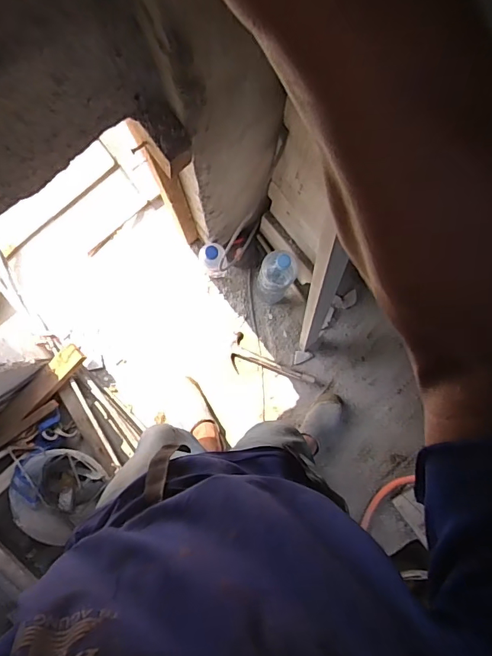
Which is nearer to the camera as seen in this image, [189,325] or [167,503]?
[167,503]

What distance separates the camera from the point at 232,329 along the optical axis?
4.208ft

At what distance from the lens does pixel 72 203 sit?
1938 millimetres

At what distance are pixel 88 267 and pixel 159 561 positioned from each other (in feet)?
6.02

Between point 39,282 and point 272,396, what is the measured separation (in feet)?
4.21

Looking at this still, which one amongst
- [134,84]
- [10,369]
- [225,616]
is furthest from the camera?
[10,369]

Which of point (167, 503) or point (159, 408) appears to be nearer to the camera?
point (167, 503)

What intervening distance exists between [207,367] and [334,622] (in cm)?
108.0

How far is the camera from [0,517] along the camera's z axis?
1279 millimetres

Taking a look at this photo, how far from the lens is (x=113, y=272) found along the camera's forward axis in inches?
78.39

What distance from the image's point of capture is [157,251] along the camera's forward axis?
1955 millimetres

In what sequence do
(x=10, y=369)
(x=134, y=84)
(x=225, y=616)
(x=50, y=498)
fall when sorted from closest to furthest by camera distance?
1. (x=225, y=616)
2. (x=134, y=84)
3. (x=10, y=369)
4. (x=50, y=498)

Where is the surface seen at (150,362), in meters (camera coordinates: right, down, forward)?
(-0.275, 0.103, 1.291)

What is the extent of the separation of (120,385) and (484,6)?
44.39 inches

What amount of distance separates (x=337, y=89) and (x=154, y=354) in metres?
1.16

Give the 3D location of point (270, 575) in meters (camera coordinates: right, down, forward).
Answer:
(0.015, 0.151, 0.260)

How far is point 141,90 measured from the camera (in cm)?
48.4

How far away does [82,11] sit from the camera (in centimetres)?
35.8

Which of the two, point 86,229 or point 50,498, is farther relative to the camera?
point 86,229

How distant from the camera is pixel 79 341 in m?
1.29

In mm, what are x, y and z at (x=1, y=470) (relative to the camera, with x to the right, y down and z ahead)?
(-634, 371, 1118)

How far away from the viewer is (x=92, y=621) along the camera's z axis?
0.25 meters

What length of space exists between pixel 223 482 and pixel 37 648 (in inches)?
7.24
